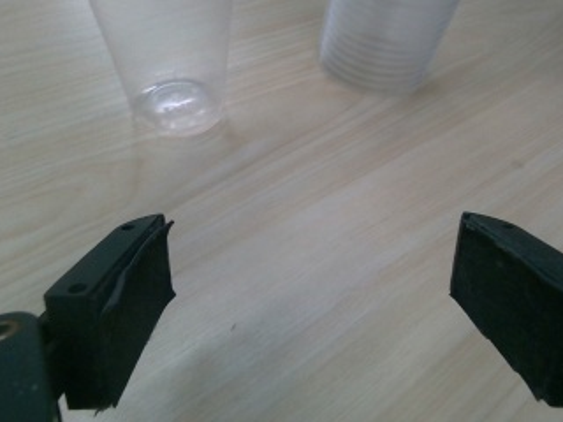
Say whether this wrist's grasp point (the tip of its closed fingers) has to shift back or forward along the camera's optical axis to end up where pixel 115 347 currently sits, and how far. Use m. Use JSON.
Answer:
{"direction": "back", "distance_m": 0.044}

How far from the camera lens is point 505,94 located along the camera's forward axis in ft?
0.810

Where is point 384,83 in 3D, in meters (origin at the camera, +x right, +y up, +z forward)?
(0.060, 0.075, 0.225)

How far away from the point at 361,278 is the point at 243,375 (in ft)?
0.201

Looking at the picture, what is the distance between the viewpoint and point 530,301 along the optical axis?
7.3cm

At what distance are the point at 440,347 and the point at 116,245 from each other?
0.412 ft

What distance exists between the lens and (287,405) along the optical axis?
13.0cm

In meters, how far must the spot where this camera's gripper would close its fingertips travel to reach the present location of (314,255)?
0.052

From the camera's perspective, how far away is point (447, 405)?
0.135 metres

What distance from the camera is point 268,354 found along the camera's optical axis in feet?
0.456

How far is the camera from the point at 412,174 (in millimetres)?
197

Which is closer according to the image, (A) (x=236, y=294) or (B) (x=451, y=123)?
(A) (x=236, y=294)

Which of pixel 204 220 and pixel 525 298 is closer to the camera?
pixel 525 298

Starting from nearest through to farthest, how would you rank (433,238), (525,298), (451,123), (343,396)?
(525,298) < (343,396) < (433,238) < (451,123)

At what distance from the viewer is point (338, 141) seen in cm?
20.6

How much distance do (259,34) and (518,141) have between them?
0.570 feet

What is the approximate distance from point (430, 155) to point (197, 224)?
12.8 centimetres

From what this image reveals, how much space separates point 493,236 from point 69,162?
177 mm

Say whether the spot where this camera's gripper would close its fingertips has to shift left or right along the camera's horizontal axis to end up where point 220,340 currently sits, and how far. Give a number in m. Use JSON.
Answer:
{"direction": "left", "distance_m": 0.030}

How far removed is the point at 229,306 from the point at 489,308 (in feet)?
0.303

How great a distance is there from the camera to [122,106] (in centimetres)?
20.3

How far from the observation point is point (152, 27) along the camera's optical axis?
144 millimetres

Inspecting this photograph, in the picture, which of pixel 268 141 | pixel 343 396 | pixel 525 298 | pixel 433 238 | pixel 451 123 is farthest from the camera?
pixel 451 123

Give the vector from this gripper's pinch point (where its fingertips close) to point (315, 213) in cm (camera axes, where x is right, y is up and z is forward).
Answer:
(0.8, 0.6, 6.3)

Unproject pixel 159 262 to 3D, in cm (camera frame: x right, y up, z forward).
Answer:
(-2.9, -1.3, 9.1)

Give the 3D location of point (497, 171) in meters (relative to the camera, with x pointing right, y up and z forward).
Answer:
(0.115, 0.021, 0.206)

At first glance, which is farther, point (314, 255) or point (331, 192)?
point (331, 192)
